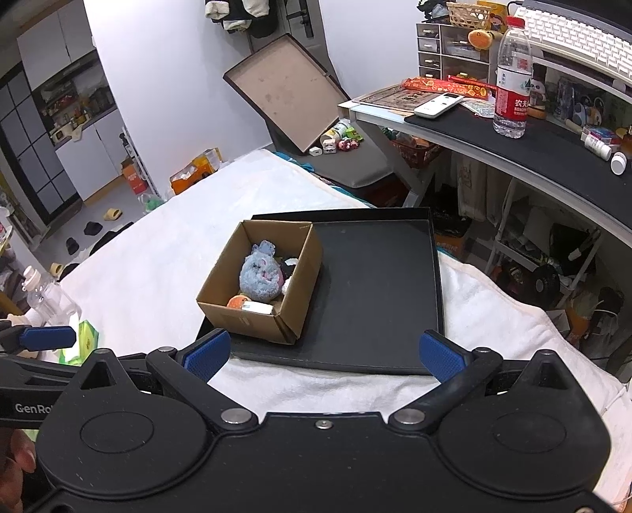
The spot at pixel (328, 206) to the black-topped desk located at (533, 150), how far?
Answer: 18.7 in
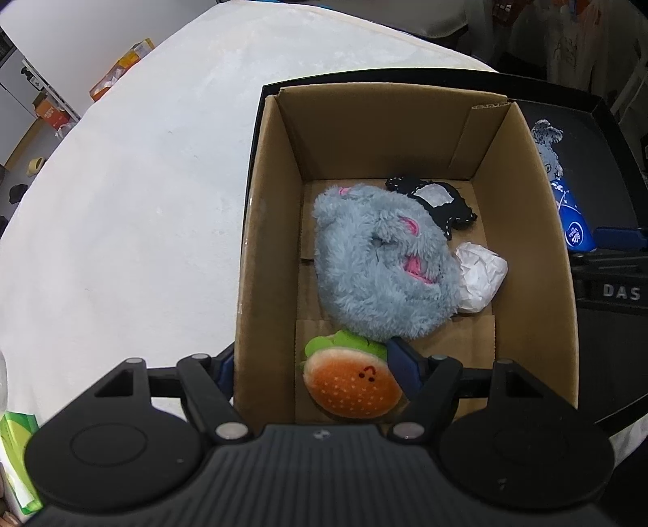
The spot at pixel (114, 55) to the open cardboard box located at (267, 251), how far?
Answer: 58.6 in
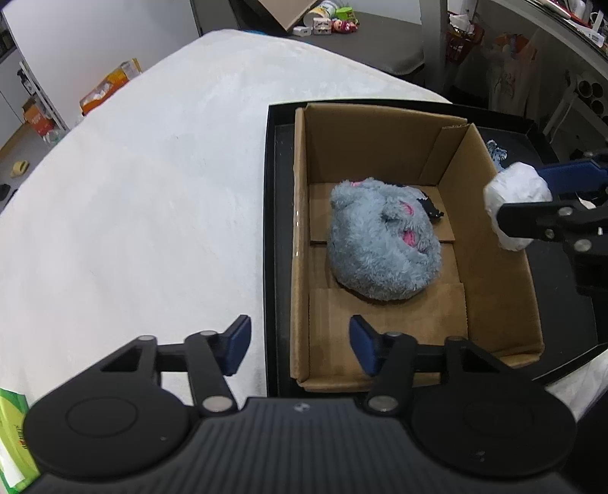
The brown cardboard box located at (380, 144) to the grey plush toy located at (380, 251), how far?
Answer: 4.4 in
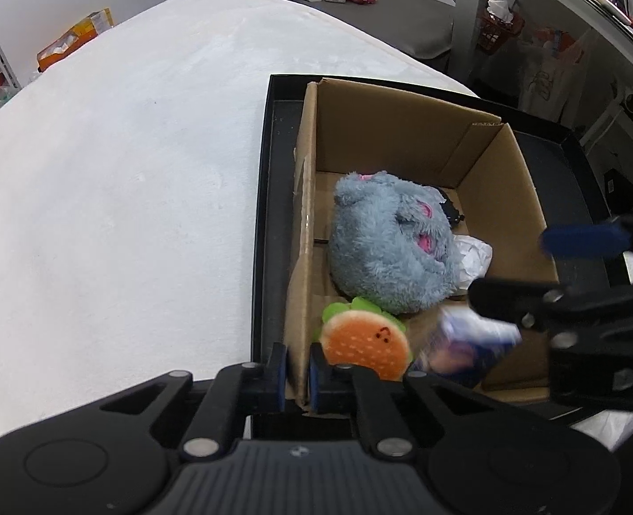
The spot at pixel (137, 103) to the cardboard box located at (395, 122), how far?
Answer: 11.7 in
